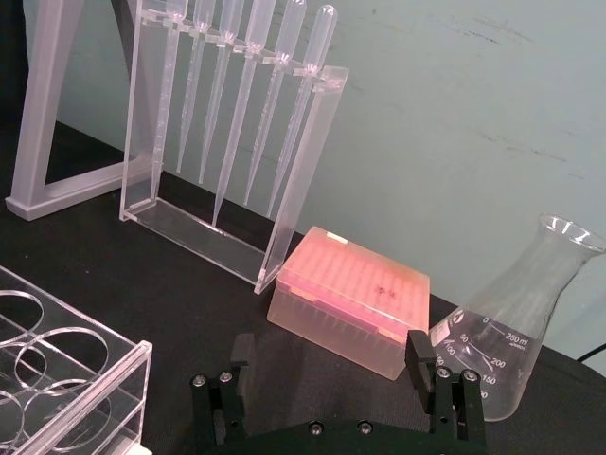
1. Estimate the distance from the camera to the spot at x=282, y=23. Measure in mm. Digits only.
249
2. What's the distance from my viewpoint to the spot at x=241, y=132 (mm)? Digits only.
721
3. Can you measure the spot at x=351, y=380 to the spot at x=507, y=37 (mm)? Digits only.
539
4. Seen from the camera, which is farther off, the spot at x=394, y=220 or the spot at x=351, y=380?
spot at x=394, y=220
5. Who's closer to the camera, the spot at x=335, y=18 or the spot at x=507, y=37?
spot at x=335, y=18
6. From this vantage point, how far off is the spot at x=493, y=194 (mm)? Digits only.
629
